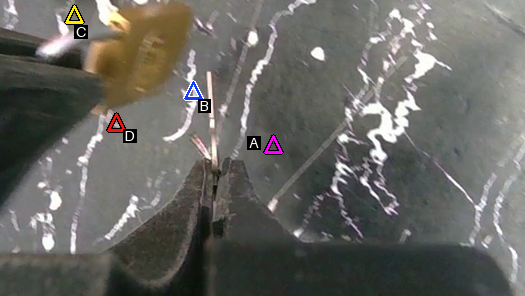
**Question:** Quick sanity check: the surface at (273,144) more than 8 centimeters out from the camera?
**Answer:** yes

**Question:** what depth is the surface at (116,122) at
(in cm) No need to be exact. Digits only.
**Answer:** 22

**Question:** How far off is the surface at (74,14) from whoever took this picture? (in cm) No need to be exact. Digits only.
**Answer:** 22

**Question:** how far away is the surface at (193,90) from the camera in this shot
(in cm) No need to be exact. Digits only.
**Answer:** 20

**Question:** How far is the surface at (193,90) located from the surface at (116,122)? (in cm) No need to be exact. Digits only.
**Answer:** 4

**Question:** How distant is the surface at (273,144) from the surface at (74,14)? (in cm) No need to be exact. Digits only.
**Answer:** 11

